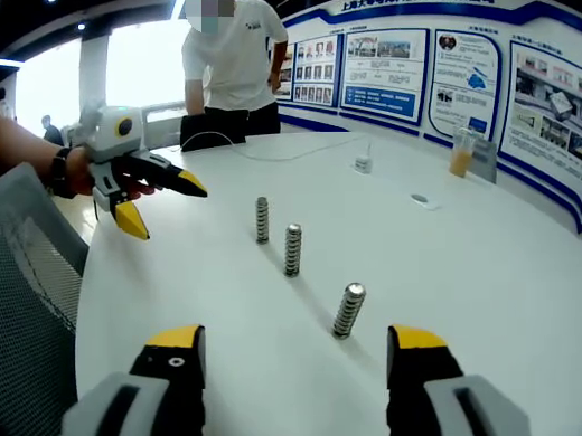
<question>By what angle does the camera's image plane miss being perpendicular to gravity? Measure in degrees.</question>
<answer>60</answer>
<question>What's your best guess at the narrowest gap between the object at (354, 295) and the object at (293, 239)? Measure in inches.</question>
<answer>3.0</answer>
